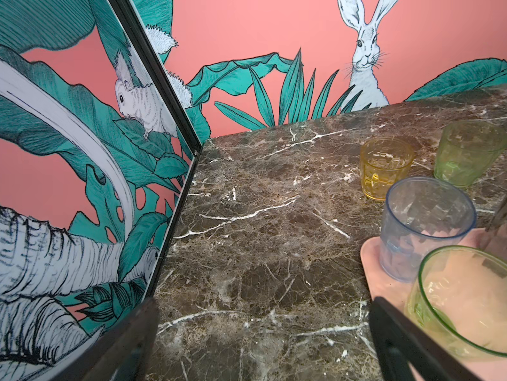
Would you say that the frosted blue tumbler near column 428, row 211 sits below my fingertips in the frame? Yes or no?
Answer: No.
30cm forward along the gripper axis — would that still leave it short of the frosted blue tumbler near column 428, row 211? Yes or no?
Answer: No
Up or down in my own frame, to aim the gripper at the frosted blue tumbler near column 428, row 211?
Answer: It's down.
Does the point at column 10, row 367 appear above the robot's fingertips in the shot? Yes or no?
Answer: No.
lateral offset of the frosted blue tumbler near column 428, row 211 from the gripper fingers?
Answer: Close to 21.5cm right.
